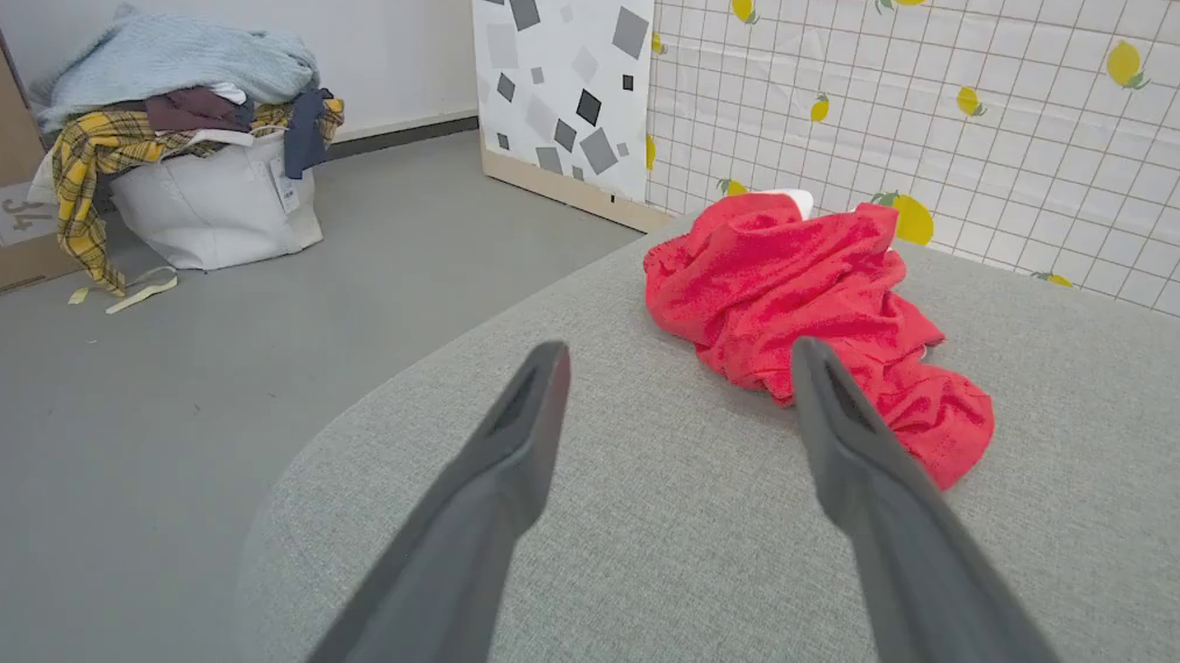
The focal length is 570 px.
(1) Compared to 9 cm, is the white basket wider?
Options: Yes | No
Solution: Yes
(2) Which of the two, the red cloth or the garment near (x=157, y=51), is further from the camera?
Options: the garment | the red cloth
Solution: the garment
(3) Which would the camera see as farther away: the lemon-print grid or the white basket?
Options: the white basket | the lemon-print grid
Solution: the white basket
